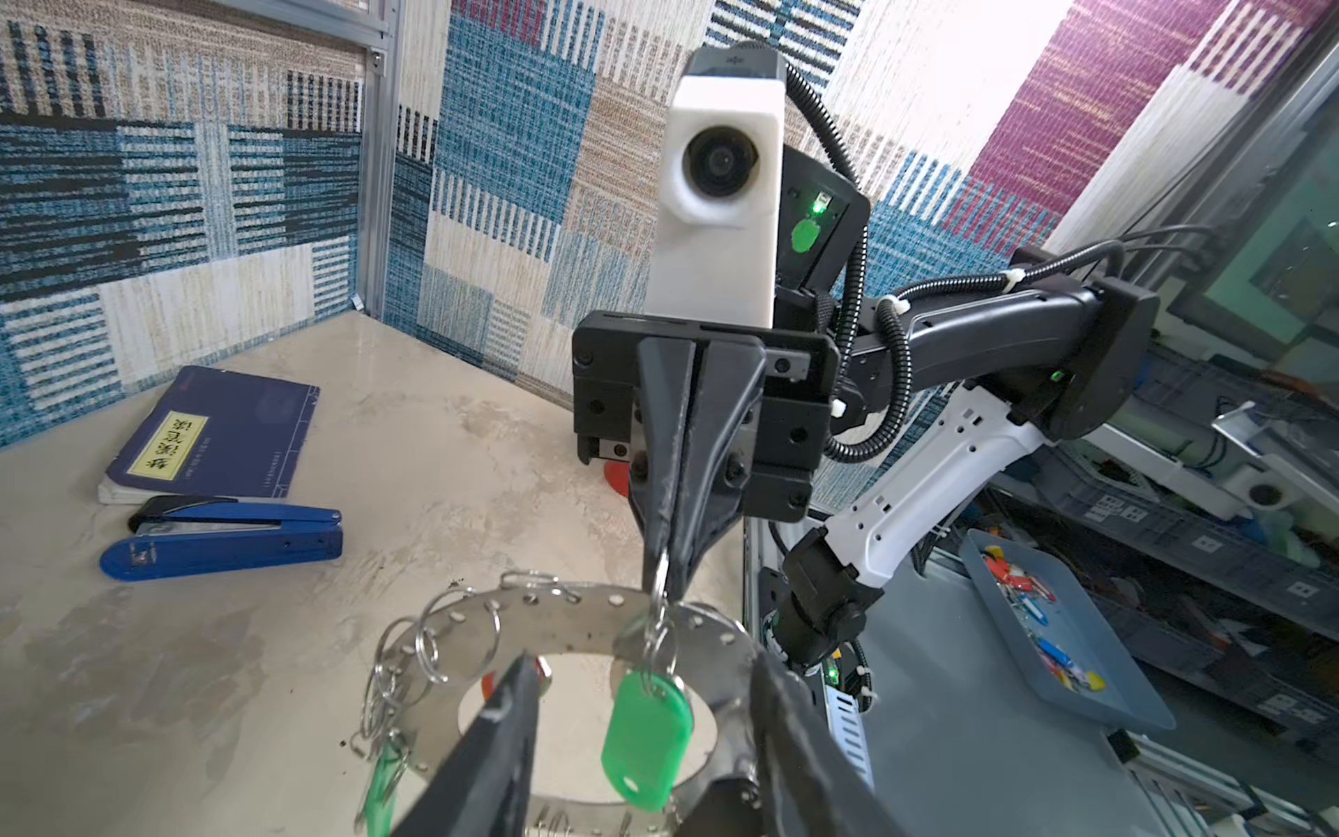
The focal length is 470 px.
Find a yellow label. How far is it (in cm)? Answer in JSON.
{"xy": [168, 443], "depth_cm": 45.3}
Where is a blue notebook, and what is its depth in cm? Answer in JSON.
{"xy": [232, 420], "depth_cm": 50.7}
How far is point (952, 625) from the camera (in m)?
0.682
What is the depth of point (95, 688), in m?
0.314
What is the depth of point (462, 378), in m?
0.738
